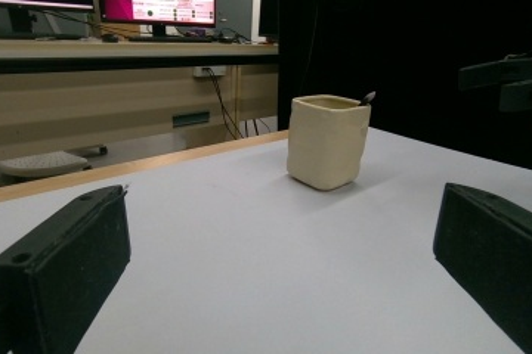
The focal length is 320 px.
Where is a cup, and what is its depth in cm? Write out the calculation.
Location: (328, 129)
Edge pixels: (288, 136), (364, 148)
Apparent span = sqrt((364 - 288)^2 + (148 - 136)^2) = 77 px
Physical span: about 9.9 cm
Distance from the camera = focal length * physical span / apparent span = 320 * 9.9 / 77 = 41.1 cm
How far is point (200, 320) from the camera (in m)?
0.226
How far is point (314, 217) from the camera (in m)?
0.358
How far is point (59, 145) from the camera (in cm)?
134.9
